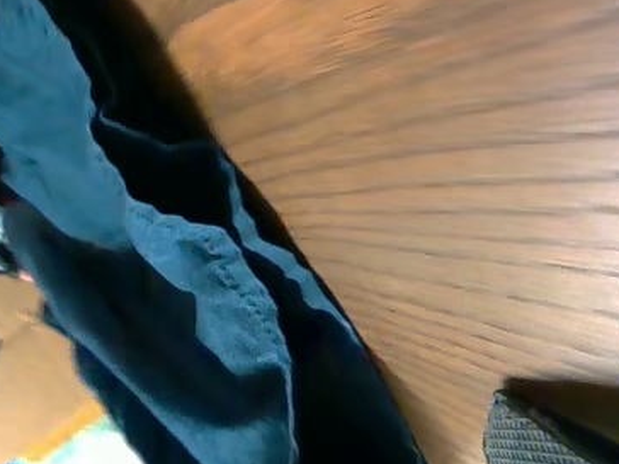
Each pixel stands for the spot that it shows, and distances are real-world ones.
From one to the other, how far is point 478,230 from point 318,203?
3.8 cm

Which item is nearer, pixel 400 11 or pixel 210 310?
pixel 400 11

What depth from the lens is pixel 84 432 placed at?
105.1 cm

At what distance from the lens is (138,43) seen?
0.453 feet

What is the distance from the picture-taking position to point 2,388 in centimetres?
97.9

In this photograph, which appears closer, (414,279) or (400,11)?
(400,11)

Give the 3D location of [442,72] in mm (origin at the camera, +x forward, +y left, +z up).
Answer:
(76, -17, 21)

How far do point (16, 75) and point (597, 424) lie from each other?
0.585ft

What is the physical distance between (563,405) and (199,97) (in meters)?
0.10

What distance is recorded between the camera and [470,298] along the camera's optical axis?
9.8 centimetres

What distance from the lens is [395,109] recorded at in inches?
3.38

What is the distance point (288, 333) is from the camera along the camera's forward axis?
0.15 m

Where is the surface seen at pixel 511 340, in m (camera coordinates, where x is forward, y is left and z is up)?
(0.096, -0.033, -0.018)

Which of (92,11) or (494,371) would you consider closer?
(494,371)

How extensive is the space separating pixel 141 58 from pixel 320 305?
79mm

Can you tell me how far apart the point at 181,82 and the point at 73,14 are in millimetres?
37

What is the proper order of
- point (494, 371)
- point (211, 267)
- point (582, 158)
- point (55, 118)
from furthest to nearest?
point (55, 118)
point (211, 267)
point (494, 371)
point (582, 158)

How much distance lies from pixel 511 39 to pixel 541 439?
6.0 centimetres

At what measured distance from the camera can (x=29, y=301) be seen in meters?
0.99

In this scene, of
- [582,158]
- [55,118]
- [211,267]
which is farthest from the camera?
[55,118]

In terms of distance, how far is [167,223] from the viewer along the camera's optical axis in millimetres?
130

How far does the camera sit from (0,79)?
17.6 centimetres

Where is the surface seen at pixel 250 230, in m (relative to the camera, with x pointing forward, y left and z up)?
(0.134, 0.015, 0.000)
